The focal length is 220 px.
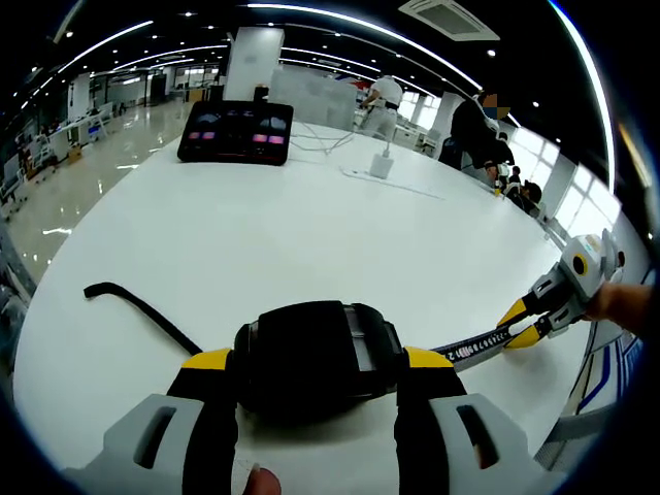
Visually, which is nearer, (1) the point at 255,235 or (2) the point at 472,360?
(2) the point at 472,360

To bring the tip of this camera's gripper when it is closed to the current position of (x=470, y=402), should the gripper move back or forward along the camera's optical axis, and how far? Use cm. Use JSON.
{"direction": "back", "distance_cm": 6.6}

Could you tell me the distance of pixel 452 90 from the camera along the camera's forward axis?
3.904 m

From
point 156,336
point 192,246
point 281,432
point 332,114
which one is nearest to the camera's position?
point 281,432

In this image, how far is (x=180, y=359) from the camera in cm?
11.9

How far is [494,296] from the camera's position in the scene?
261 millimetres

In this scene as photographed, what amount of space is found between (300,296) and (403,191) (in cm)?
38.9

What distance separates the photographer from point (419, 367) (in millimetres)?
80

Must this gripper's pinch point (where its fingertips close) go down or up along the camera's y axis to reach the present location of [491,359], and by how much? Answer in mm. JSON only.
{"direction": "down", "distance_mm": 69}

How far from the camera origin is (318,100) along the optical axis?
35.20 inches

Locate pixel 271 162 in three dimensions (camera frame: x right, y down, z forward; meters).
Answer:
(-0.103, -0.173, 0.398)

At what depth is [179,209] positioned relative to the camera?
24.1cm

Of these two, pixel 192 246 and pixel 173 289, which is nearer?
pixel 173 289

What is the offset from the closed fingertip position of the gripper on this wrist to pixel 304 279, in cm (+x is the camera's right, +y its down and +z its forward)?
(-2.2, -3.0, 9.4)

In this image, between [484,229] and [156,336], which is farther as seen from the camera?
[484,229]

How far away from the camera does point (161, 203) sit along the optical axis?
24.1cm

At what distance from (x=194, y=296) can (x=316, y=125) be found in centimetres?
95.7

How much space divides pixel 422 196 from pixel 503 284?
11.17 inches

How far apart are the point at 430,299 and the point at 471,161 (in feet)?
4.557

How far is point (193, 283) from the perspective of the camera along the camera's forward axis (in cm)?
17.2

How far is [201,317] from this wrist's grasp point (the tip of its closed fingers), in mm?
108

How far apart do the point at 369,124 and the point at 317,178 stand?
8.277 feet

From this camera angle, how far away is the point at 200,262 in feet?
0.627

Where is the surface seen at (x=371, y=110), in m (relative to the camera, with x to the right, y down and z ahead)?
(0.598, -1.741, 2.275)

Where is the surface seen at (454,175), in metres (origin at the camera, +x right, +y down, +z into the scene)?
(0.642, -0.367, 0.890)

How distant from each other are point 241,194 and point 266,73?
445.7 cm

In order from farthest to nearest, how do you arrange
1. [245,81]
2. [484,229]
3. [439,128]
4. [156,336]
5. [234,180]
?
[439,128]
[245,81]
[484,229]
[234,180]
[156,336]
